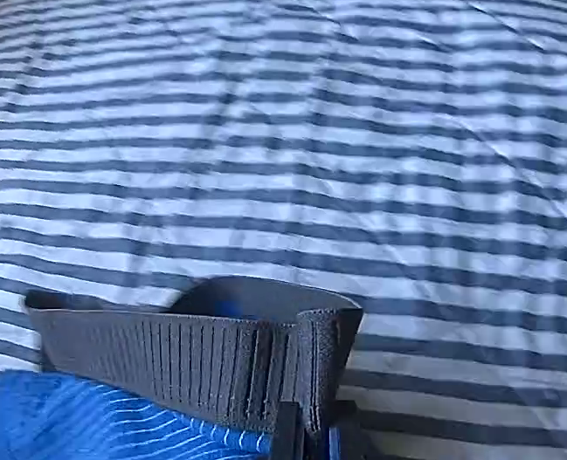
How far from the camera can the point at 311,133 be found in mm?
361

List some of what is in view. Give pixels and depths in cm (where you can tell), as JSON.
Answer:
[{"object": "blue-and-white striped bedspread", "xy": [357, 65], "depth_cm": 38.7}, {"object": "dark grey elastic waistband", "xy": [199, 349]}]

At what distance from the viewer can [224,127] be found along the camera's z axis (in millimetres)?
381

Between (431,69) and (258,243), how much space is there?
0.182 metres

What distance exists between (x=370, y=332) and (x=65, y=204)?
0.238 m

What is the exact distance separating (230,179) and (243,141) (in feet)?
0.103

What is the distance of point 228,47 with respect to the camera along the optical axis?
1.392 ft

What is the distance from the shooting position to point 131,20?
0.481 metres

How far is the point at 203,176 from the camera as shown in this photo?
14.20 inches

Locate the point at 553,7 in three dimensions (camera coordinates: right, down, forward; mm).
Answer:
(223, -194, 387)

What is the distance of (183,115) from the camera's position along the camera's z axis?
395 millimetres

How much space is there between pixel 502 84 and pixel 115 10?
379 millimetres

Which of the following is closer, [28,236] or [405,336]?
[405,336]

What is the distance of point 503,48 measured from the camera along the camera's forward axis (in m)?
0.370

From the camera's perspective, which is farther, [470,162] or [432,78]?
[432,78]

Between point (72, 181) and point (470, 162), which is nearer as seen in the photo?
point (470, 162)

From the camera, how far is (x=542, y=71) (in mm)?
351

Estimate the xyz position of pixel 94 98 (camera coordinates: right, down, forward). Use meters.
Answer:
(-0.161, -0.114, 0.433)
